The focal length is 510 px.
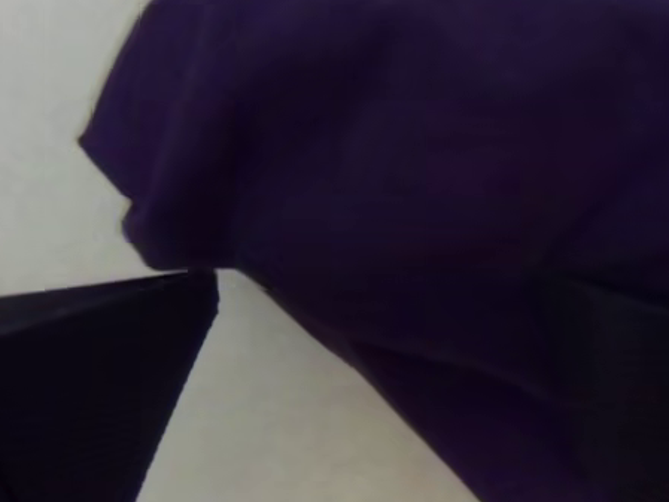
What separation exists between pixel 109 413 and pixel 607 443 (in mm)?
83

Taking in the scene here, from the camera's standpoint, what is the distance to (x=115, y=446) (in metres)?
0.08

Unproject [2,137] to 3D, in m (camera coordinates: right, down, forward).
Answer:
(-0.171, -0.048, 0.217)

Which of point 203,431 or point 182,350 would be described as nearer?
point 182,350

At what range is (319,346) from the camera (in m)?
0.18

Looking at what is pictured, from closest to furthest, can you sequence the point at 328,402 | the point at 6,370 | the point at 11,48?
the point at 6,370
the point at 328,402
the point at 11,48

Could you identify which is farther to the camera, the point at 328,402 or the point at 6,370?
the point at 328,402

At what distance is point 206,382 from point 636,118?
16.6cm

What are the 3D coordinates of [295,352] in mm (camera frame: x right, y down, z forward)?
(-14, 36, 178)

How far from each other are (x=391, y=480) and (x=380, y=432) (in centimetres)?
2.0

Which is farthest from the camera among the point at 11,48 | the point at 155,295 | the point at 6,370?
the point at 11,48

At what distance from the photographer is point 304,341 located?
0.581 ft

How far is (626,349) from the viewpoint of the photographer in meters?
0.07

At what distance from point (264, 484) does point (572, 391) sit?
13.4 centimetres

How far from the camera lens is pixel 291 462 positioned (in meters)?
0.18

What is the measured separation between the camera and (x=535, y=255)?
10.5 cm

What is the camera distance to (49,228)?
20.7cm

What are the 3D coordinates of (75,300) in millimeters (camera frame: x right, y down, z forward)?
(-39, 9, 71)

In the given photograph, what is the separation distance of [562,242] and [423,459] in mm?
100

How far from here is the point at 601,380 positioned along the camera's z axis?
0.258 feet

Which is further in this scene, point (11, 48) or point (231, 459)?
point (11, 48)

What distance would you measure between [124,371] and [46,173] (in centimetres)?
17.1

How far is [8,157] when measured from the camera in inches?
8.49
